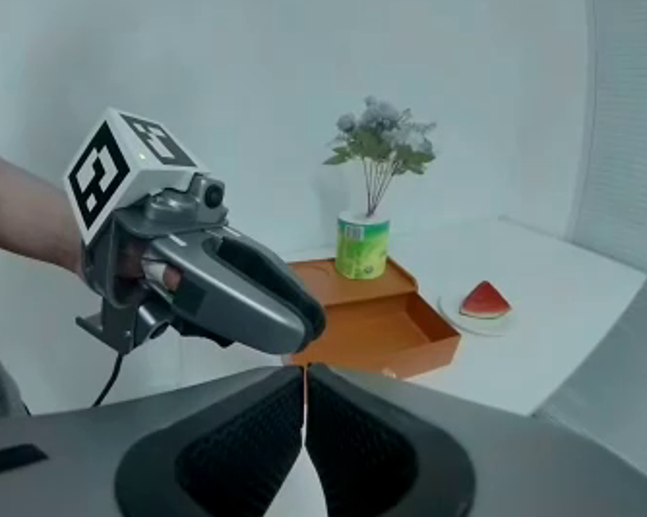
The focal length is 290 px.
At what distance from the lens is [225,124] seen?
0.59m

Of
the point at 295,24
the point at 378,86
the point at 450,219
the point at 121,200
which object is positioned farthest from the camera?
the point at 450,219

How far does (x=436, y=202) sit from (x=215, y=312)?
92.9 centimetres

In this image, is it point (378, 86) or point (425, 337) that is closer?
point (425, 337)

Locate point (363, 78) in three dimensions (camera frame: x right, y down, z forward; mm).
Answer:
(110, -468, 675)

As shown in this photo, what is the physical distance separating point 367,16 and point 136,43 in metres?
0.57

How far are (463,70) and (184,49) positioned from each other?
837 millimetres

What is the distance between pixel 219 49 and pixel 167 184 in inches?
21.57

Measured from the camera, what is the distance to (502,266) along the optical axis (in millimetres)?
722

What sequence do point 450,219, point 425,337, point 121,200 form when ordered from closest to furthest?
1. point 121,200
2. point 425,337
3. point 450,219

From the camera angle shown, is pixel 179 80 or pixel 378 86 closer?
pixel 179 80

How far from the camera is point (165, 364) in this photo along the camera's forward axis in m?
0.57

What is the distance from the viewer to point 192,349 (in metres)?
0.42

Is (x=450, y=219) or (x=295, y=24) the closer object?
(x=295, y=24)

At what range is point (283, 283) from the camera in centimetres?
19.8

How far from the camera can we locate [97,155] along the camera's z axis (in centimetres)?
14.3

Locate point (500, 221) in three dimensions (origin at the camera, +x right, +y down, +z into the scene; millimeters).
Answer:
(727, -136, 1098)

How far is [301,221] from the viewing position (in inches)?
30.00

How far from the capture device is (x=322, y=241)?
81.2 centimetres

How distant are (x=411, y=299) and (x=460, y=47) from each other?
2.733 ft

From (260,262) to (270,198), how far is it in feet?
1.71

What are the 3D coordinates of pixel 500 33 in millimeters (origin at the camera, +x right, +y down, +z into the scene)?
(668, -797, 798)

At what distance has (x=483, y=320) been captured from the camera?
51.0 centimetres
